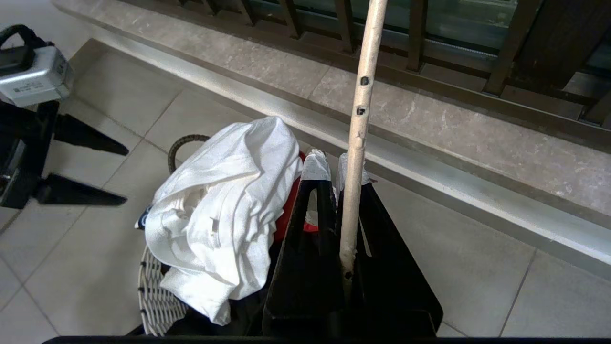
[INFO] point (510, 134) depth value: 0.489 m
[INFO] point (423, 49) range from camera: 0.521 m
[INFO] farther object (point (69, 29) | point (202, 67)): Point (69, 29)
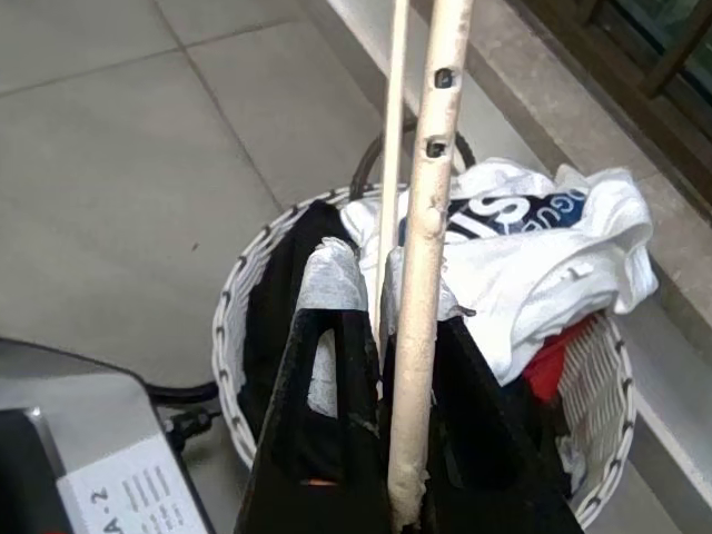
[INFO] point (92, 438) depth value: 0.625 m
[INFO] point (579, 37) range from camera: 0.911 m
[INFO] farther object (point (42, 215) | point (534, 183)): Point (42, 215)
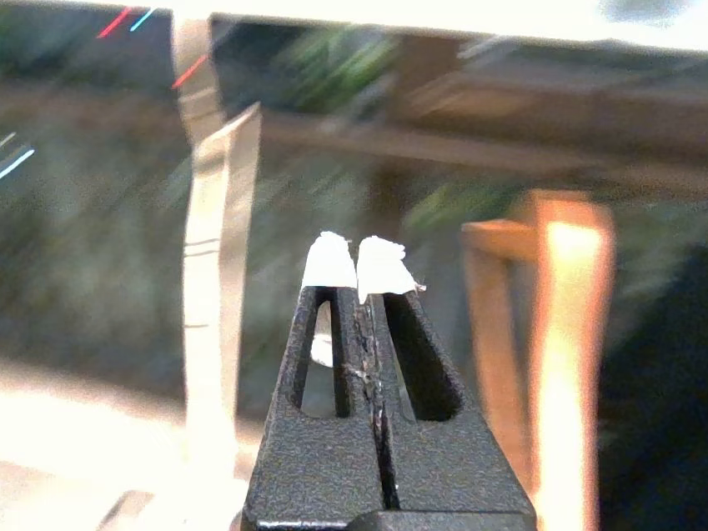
[INFO] point (22, 185) depth value: 1.018 m
[INFO] point (444, 28) range from camera: 0.730 m
[INFO] farther object (point (22, 229) | point (23, 518)): Point (23, 518)
